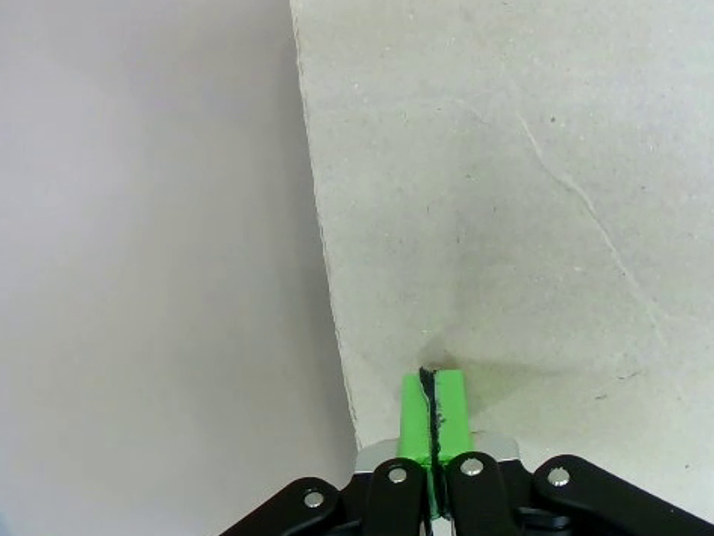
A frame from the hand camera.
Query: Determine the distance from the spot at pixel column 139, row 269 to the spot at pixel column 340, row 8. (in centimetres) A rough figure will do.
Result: ~15 centimetres
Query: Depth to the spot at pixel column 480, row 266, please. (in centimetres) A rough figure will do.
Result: ~14 centimetres
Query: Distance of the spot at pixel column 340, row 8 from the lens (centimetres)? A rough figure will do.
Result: ~12 centimetres
